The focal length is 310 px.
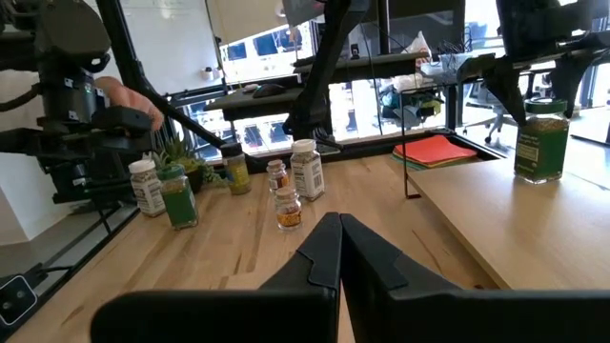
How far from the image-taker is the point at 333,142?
32.03 inches

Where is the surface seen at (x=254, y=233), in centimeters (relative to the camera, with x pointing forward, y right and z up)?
(49.1, -9.1, -9.4)

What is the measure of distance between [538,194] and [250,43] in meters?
0.767

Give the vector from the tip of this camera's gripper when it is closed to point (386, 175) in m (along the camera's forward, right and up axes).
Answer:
(0.529, 0.144, 0.017)

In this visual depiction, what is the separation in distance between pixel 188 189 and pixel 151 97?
0.973 ft

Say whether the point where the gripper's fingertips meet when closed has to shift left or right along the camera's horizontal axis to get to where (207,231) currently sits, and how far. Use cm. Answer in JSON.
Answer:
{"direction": "left", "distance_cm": 18.6}

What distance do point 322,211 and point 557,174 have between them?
34.0 cm

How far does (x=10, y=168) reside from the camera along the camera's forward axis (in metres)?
1.759

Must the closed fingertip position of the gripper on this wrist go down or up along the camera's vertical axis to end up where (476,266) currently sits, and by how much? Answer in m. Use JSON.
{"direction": "down", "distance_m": 0.086}

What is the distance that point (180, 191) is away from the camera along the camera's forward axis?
0.520 m

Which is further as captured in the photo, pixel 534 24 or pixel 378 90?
pixel 378 90

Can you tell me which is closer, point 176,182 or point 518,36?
point 518,36

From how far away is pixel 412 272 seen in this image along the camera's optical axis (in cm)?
6.5

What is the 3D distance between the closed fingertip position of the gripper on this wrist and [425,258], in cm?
30.7

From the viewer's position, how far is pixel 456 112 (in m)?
0.792

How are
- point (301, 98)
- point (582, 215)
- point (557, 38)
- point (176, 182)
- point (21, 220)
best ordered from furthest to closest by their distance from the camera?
point (21, 220) → point (301, 98) → point (176, 182) → point (557, 38) → point (582, 215)

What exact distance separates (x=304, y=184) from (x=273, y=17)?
51.1cm

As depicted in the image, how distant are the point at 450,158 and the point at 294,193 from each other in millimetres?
355

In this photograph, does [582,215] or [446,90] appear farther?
[446,90]

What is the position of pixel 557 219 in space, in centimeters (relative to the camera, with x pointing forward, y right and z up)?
(33.7, 27.0, -4.9)

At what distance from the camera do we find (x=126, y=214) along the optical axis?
25.13 inches

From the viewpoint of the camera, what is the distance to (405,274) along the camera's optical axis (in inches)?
2.50

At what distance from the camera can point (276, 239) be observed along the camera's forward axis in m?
0.466

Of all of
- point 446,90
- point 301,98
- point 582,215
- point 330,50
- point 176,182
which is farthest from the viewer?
point 446,90

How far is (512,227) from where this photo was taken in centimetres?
33.6

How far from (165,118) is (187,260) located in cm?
43.3

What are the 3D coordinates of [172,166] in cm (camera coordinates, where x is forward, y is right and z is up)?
(53.1, -23.8, 1.5)
